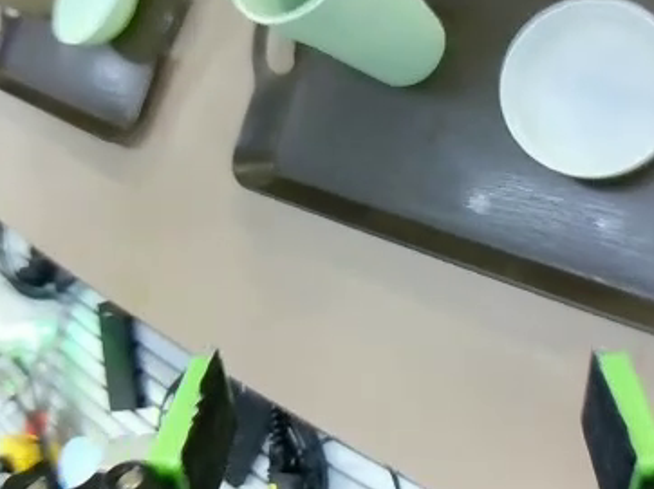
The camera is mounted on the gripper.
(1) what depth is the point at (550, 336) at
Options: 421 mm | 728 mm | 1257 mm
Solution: 421 mm
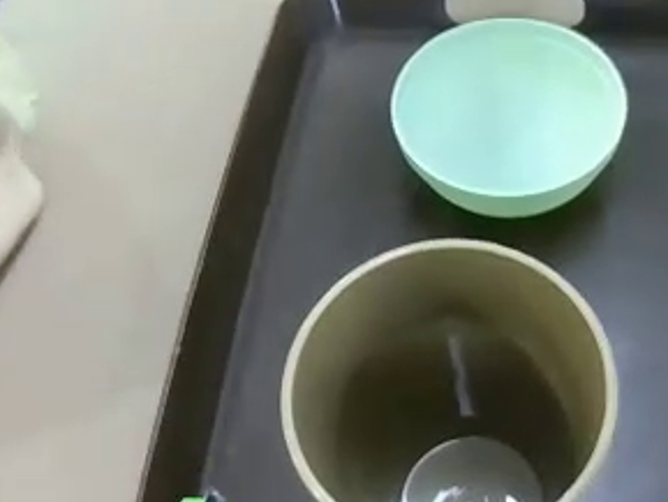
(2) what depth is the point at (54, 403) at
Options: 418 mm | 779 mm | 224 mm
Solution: 418 mm
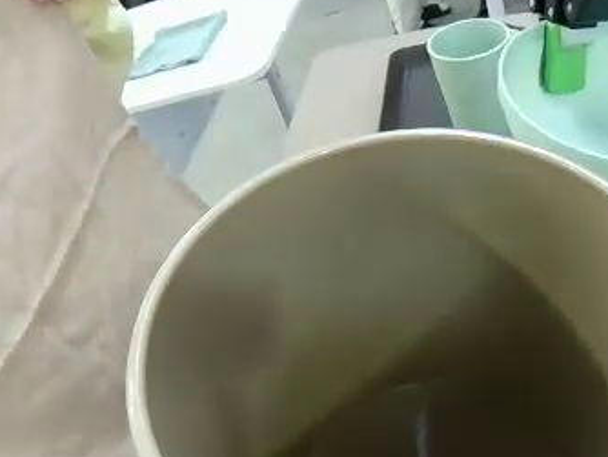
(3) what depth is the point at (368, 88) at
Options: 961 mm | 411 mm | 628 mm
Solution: 961 mm
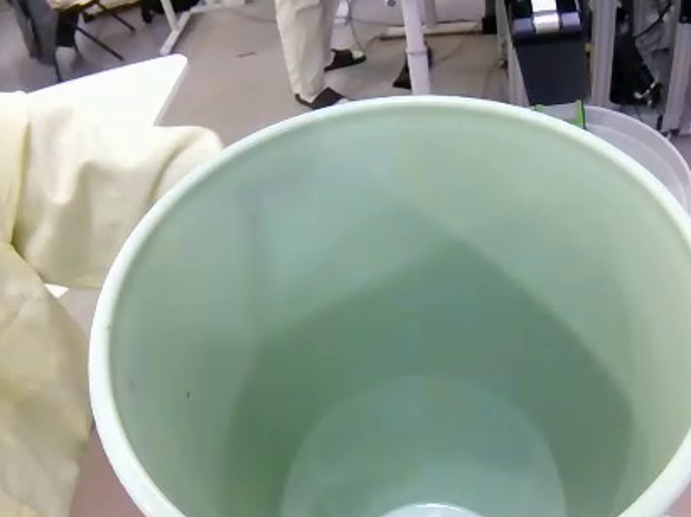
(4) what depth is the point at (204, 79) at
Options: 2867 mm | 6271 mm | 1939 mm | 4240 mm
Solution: 2867 mm
